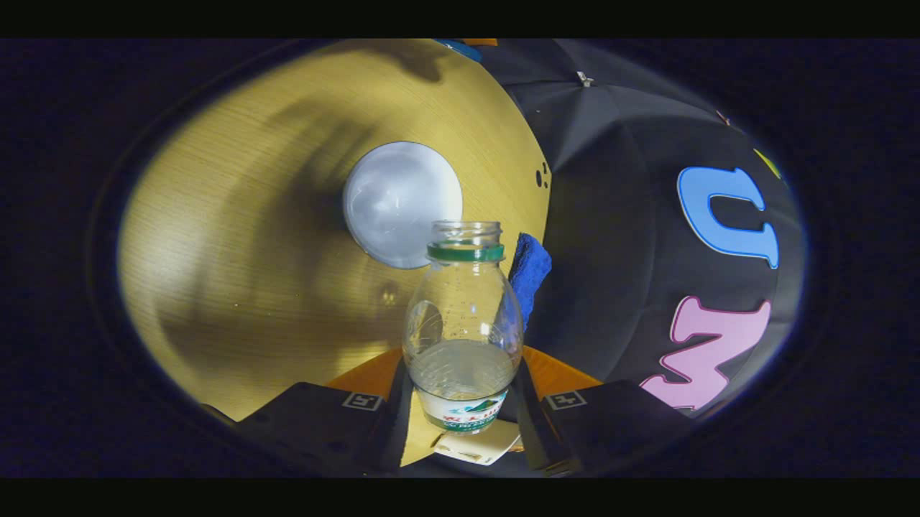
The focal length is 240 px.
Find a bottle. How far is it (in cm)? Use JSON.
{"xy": [464, 329], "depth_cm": 9.8}
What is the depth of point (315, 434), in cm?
4.9
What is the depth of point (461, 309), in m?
0.098
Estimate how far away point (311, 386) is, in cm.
7.7
